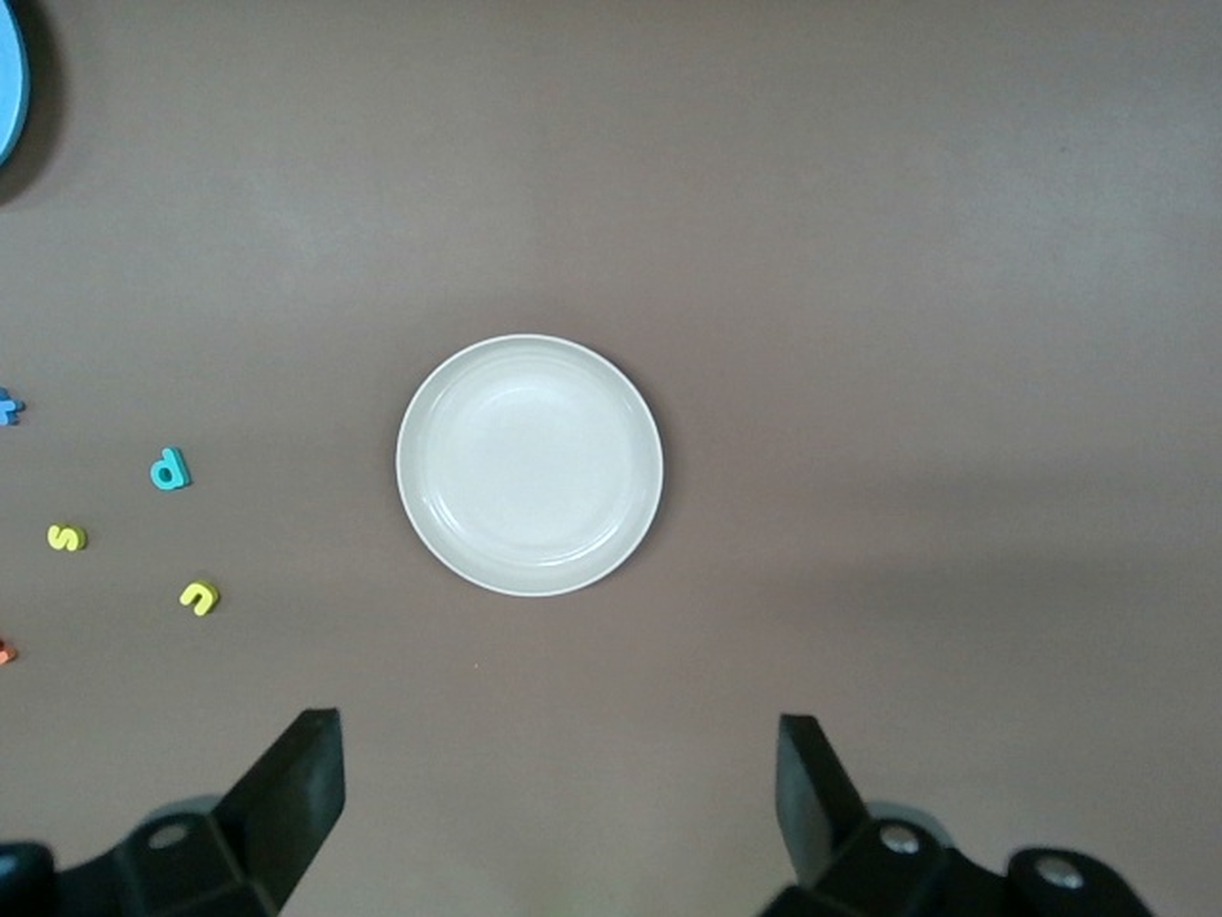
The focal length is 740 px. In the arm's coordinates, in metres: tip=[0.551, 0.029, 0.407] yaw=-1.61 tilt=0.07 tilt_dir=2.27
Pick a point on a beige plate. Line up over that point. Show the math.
Beige plate: pixel (529, 467)
Where the gripper would land: (622, 455)
Error right in the picture: about -0.072 m
Error up in the picture: about -0.009 m
Picture right, in the arm's axes = (cos(yaw), sin(yaw)) = (cos(-1.61), sin(-1.61)) = (-0.039, -0.999)
Picture up, in the arm's axes = (-sin(yaw), cos(yaw)) = (0.999, -0.039)
Move = error right * picture right + error up * picture up = -0.072 * (-0.039, -0.999) + (-0.009) * (0.999, -0.039) = (-0.006, 0.072) m
Target = tip + move = (0.551, 0.029) + (-0.006, 0.072) = (0.545, 0.101) m
Distance to move = sqrt((-0.006)^2 + 0.072^2) = 0.072 m
Lined up before moving (within 0.02 m)? 0.072 >= 0.02, so no
